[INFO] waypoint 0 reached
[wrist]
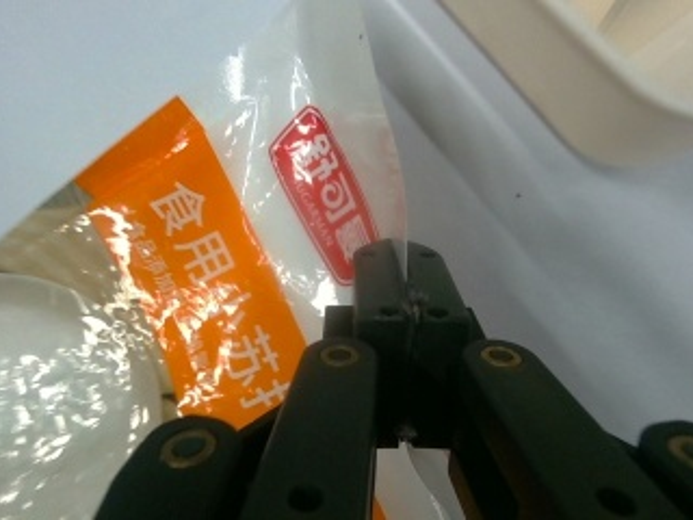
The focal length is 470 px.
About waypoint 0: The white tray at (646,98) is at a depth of 98 mm.
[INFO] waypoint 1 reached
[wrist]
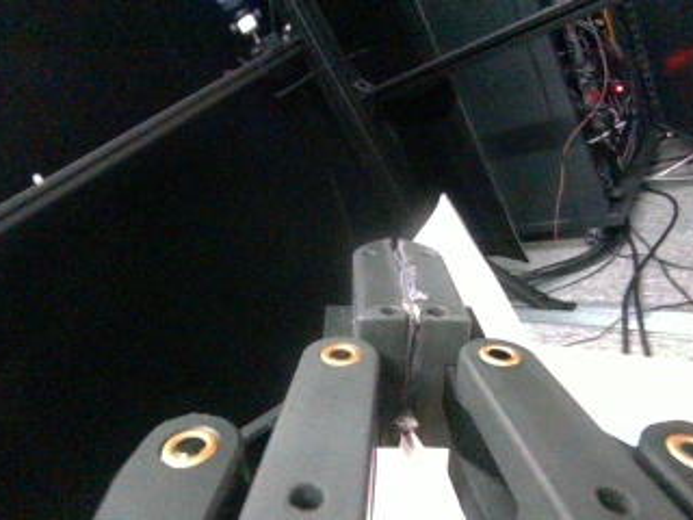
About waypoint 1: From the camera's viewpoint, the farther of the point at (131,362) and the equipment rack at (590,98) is the equipment rack at (590,98).
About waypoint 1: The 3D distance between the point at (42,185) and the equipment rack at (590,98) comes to 1483 mm.
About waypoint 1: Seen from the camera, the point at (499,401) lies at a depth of 62 mm.
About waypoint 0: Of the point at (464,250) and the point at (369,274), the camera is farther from the point at (464,250).
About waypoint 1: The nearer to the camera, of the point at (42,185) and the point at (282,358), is the point at (42,185).
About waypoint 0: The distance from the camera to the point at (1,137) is 182 mm.
